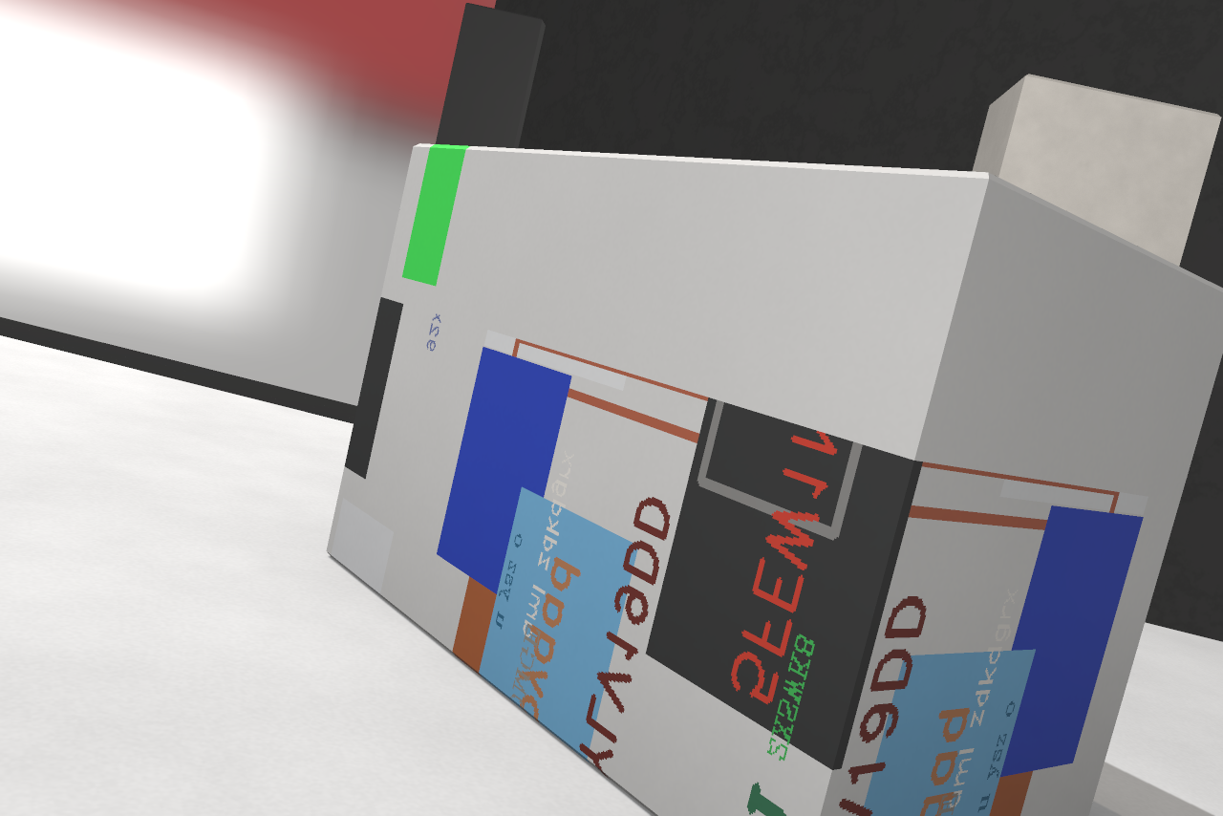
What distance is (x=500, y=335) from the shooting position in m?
0.16

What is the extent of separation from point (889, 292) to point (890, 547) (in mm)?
26

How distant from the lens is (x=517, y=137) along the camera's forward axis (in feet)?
10.49

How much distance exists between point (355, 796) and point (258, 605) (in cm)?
5.9

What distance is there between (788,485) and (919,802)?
0.04m

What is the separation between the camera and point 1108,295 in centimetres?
12.1

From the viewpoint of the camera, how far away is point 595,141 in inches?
172.72

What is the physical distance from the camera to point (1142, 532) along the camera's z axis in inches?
5.50

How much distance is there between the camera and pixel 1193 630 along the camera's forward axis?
2.37 metres

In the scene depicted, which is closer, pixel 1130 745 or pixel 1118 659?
pixel 1118 659

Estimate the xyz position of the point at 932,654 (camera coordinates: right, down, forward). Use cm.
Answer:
(3.5, 2.7, 11.5)

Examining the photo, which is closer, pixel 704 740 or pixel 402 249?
pixel 704 740

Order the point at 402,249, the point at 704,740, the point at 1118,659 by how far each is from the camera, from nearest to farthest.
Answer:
1. the point at 704,740
2. the point at 1118,659
3. the point at 402,249

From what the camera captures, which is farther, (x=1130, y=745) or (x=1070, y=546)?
(x=1130, y=745)

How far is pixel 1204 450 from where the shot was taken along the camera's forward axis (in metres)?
2.40

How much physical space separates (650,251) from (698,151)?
3862mm

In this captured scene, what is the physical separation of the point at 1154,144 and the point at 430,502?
4.396 feet

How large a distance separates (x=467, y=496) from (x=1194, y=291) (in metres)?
0.11

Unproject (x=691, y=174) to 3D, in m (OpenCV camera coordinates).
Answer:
(0.010, -0.030, 0.135)

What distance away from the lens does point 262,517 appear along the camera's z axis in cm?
21.7

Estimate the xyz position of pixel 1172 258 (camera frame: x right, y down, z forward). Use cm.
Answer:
(68.2, -18.2, 128.3)

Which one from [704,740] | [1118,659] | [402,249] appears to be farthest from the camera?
[402,249]

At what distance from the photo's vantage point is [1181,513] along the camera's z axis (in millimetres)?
2422
